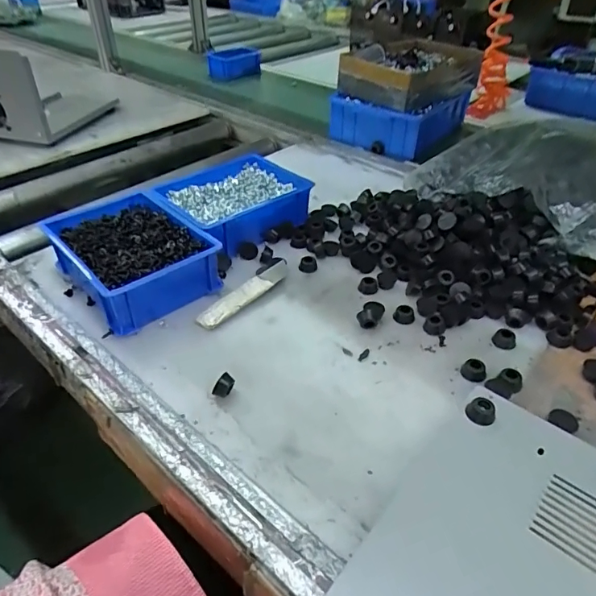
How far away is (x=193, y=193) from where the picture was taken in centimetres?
66.6

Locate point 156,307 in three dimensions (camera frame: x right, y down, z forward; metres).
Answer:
(-0.161, 0.011, 0.528)

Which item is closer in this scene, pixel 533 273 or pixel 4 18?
pixel 533 273

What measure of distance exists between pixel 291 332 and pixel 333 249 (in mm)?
173

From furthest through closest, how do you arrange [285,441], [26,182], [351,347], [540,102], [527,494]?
[540,102] → [26,182] → [351,347] → [285,441] → [527,494]

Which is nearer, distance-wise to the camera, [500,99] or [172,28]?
[500,99]

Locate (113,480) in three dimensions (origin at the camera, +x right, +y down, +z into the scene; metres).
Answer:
(-0.494, 0.488, 1.238)

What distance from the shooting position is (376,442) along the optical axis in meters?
0.410

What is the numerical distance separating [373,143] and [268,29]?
1.479 m

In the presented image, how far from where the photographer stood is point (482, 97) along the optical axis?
3.811ft

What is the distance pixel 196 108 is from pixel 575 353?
1034 mm

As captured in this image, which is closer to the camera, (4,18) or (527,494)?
(527,494)

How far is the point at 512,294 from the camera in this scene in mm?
536

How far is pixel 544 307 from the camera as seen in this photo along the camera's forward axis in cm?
52.2

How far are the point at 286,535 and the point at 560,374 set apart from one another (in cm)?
32.1

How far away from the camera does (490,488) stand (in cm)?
36.5

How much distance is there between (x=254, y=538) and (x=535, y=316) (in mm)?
383

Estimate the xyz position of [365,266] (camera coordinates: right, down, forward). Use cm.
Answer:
(8.9, -4.2, 61.2)

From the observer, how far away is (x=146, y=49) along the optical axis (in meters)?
1.545

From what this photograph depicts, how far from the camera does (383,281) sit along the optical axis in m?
0.587

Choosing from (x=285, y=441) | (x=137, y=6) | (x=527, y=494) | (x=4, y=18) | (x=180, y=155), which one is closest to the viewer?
(x=527, y=494)

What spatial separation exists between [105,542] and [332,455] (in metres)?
0.231

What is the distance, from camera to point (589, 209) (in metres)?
0.592
